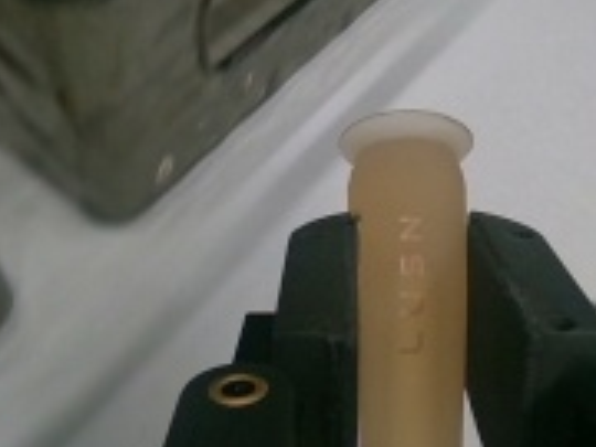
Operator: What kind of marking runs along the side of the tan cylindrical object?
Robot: Faint, pale lettering
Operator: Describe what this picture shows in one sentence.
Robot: A dark gripper holds a tan, rod-like object with a pale flared end above a whitish surface, with a dark grey-green object at the upper left.
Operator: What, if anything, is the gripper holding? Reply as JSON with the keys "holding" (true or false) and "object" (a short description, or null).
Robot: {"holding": true, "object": "tan cylindrical handle-like object with a pale flared end"}
Operator: Does the spot at pixel (173, 104) appear closer to the camera than the cream utensil handle at pixel (405, 293) in this picture?
Robot: No
